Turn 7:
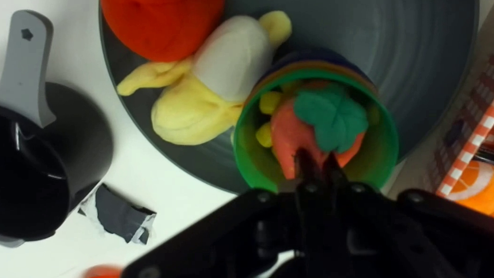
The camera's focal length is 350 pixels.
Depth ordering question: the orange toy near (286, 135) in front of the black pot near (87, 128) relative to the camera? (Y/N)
Y
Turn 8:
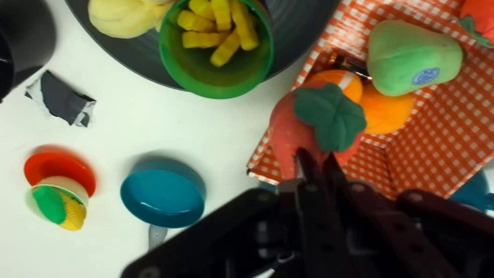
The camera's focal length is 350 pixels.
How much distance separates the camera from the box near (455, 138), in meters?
0.319
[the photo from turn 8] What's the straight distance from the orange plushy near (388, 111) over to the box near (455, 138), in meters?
0.064
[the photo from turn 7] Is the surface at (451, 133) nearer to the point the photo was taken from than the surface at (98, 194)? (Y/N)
Y
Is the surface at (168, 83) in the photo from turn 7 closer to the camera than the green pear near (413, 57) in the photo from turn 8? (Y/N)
Y
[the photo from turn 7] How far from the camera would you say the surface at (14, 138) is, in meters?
0.325
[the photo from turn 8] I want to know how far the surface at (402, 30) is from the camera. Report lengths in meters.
0.291
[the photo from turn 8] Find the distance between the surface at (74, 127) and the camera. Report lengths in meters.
0.439
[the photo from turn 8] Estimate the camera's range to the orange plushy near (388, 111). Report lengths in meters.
0.330
